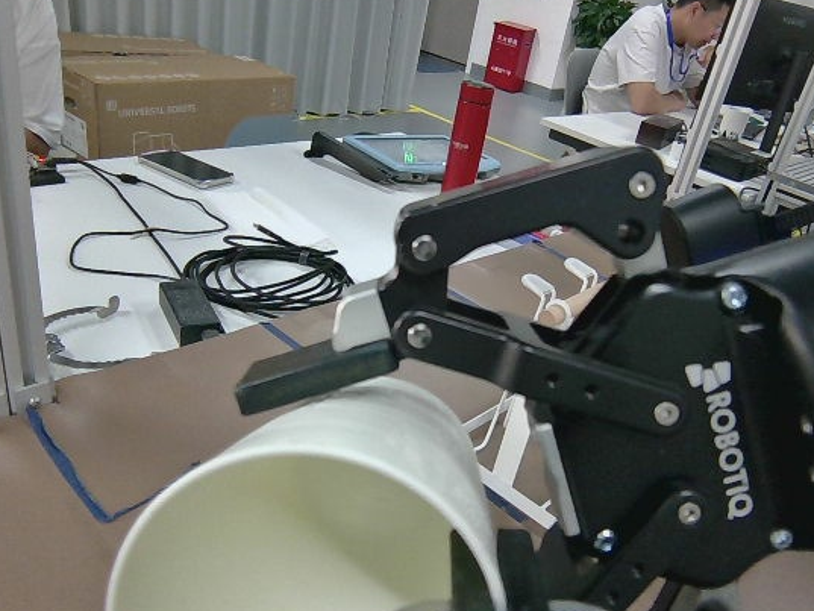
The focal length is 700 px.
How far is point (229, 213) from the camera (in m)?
1.126
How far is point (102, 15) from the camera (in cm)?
322.2
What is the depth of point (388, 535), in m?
0.194
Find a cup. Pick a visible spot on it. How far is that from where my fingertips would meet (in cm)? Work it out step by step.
Where the fingertips would meet: pixel (500, 571), depth ~ 16.0 cm
Cup: pixel (313, 529), depth ~ 19.4 cm
Forward = object depth - fingertip depth = 19.4 - 16.0 = 3.4 cm
Right of the fingertips ~ -4.9 cm
Down from the fingertips ~ 0.1 cm
Distance = sqrt(forward**2 + right**2 + down**2) = sqrt(3.4**2 + (-4.9)**2 + 0.1**2) = 6.0 cm
